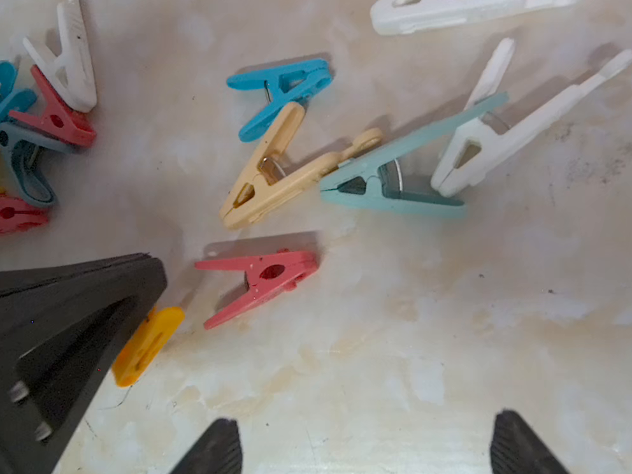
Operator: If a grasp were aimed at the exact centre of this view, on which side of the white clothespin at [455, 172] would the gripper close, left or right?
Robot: left
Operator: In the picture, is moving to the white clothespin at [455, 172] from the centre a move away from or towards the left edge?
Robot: away from
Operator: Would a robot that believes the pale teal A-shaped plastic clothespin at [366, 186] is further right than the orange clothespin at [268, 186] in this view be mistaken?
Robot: no
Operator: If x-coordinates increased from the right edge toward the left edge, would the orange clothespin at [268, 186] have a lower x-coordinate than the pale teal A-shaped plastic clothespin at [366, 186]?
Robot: no
